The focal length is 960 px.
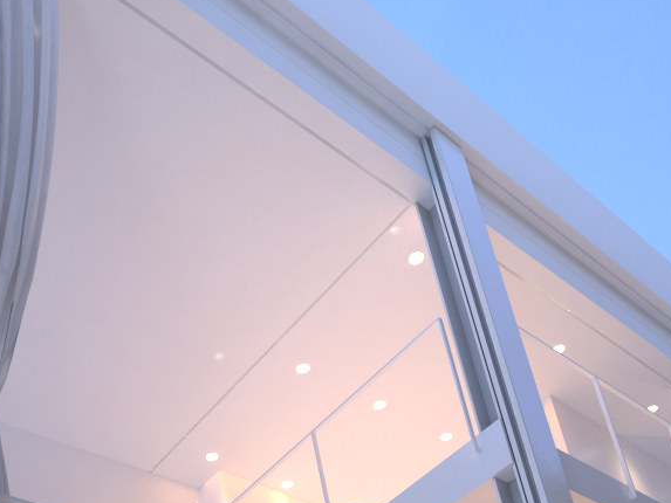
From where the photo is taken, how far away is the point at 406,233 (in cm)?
394

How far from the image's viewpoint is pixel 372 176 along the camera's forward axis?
12.3 feet

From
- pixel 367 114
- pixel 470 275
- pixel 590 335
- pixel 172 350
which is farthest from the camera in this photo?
pixel 590 335

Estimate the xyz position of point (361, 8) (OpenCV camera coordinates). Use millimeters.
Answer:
(85, -746, 4008)

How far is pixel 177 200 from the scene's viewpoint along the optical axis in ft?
12.0

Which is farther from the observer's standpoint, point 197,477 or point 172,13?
point 197,477

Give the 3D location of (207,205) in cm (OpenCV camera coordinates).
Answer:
(-43, -14, 369)

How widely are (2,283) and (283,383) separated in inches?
93.9

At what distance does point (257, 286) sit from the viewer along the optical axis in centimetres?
396

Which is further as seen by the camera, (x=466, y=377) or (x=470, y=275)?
(x=470, y=275)

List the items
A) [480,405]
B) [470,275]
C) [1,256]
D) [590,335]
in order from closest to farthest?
[1,256] → [480,405] → [470,275] → [590,335]

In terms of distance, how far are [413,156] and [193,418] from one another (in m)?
1.41

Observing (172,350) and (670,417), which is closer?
(172,350)

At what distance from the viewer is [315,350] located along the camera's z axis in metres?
4.25

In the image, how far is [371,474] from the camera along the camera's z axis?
4.91 m

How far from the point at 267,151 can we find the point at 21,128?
126 cm

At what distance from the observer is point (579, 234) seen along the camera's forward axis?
4420mm

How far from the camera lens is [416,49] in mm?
4201

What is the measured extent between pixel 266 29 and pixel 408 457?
2100 mm

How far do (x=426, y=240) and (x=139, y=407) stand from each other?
56.2 inches

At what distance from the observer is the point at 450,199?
146 inches

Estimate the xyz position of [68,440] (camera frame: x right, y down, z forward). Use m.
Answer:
(-1.17, 0.75, 4.33)

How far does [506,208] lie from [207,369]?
1.33 metres
